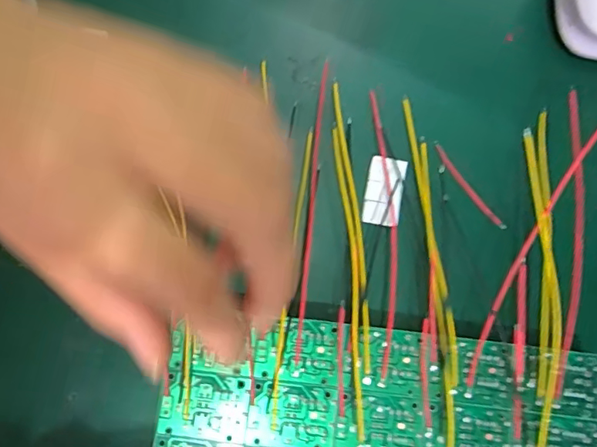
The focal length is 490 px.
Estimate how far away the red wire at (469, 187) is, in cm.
21.9
